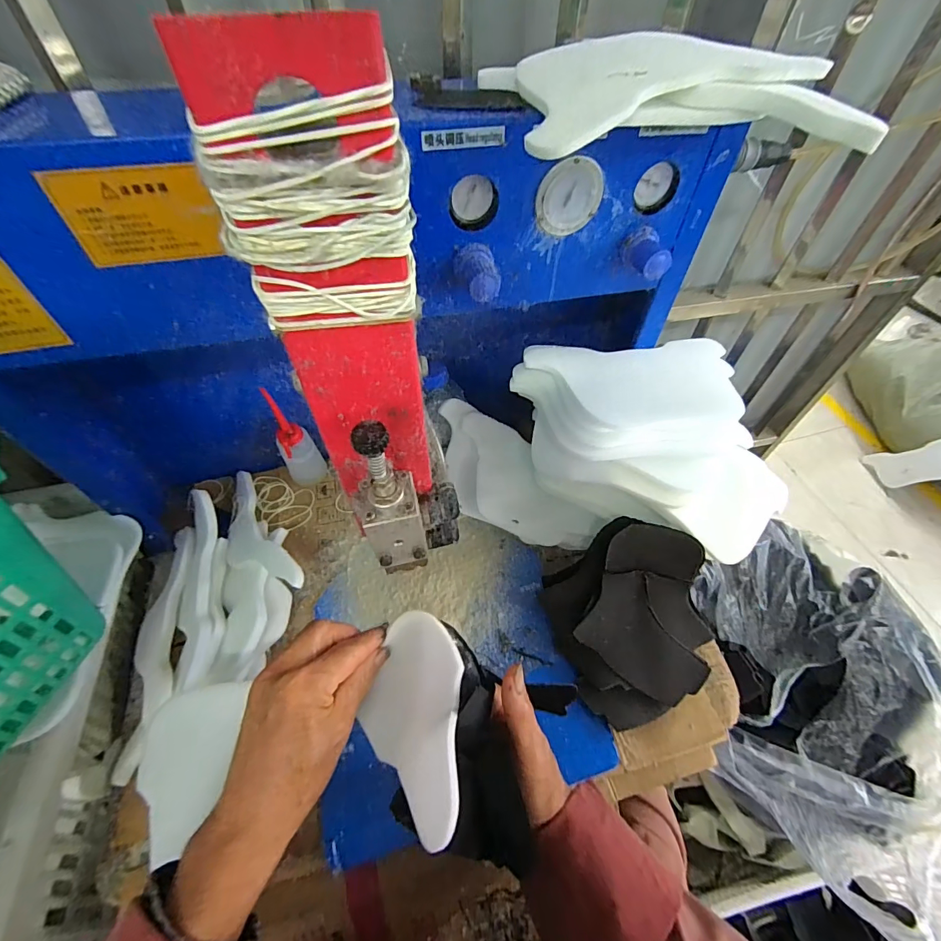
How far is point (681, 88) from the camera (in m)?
0.285
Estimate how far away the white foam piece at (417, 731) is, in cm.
29.7
